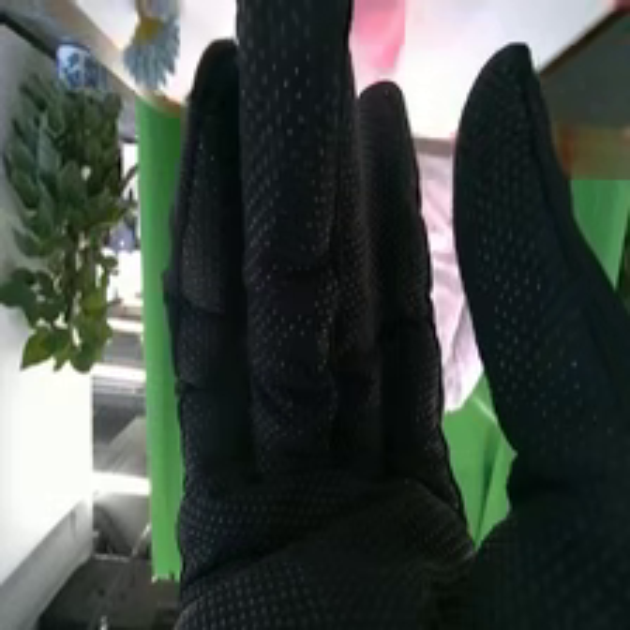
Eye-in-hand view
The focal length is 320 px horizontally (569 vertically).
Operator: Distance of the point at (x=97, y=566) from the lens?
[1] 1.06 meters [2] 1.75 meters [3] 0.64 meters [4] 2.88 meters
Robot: [4] 2.88 meters
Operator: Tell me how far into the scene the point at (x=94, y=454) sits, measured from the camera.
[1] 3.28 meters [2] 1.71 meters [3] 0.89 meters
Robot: [1] 3.28 meters
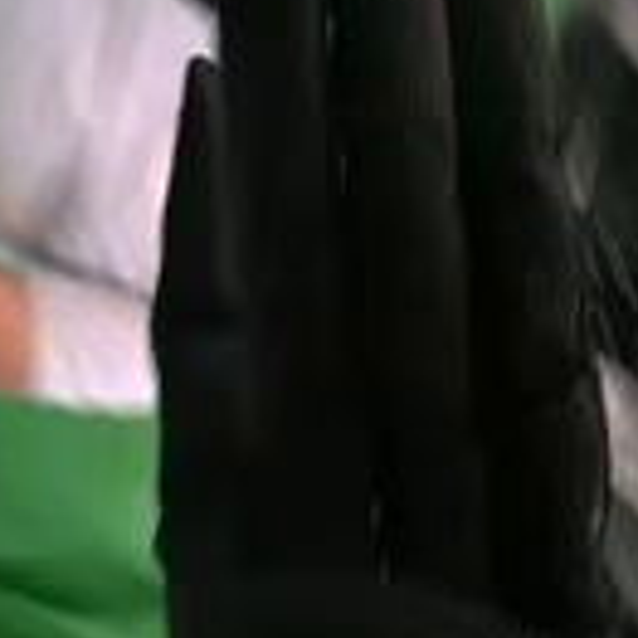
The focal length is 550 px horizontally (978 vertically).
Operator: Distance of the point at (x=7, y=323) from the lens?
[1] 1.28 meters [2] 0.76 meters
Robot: [2] 0.76 meters
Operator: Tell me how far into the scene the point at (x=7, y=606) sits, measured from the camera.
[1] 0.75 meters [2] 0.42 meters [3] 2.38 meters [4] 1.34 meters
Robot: [4] 1.34 meters
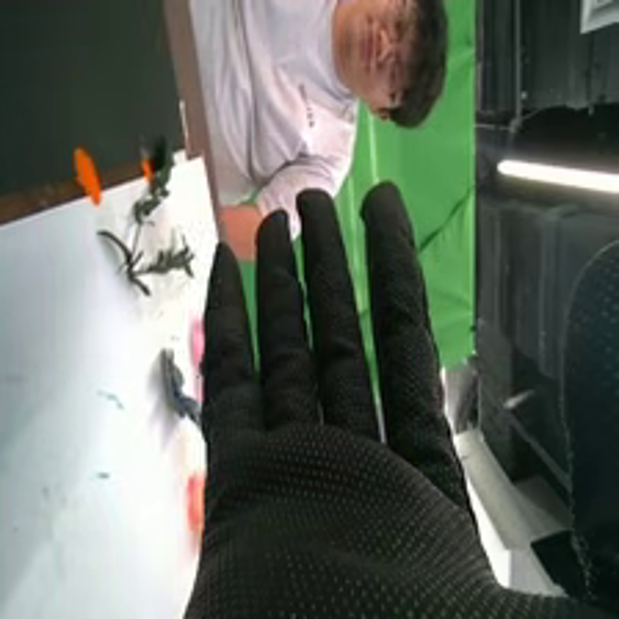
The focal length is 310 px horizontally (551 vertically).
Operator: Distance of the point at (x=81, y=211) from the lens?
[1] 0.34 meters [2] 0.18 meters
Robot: [2] 0.18 meters
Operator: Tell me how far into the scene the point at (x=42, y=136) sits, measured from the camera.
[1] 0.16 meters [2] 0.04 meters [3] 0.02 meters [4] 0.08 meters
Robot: [1] 0.16 meters
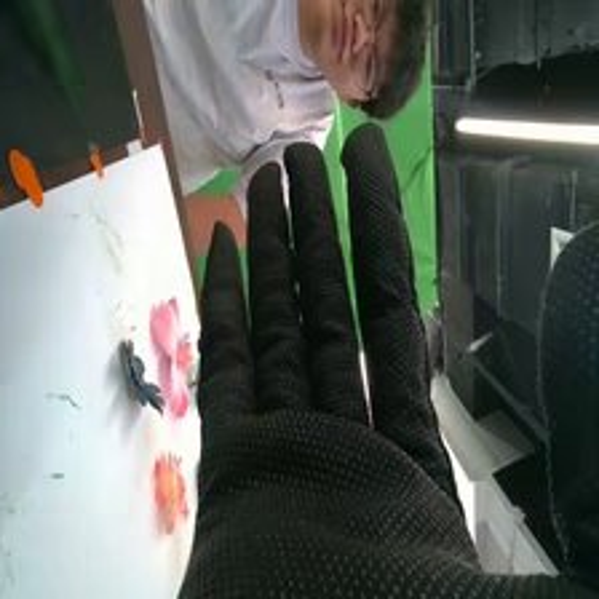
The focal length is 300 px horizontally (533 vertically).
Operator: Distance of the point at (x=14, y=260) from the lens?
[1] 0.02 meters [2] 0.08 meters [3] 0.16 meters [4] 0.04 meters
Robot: [3] 0.16 meters
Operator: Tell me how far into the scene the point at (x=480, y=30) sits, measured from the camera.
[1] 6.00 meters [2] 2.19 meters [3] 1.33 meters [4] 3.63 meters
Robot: [2] 2.19 meters
